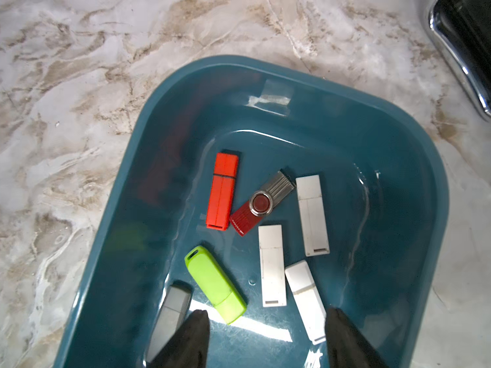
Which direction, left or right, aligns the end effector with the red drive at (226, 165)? left
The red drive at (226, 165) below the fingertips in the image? no
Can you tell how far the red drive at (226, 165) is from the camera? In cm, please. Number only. 17
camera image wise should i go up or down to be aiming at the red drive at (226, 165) up
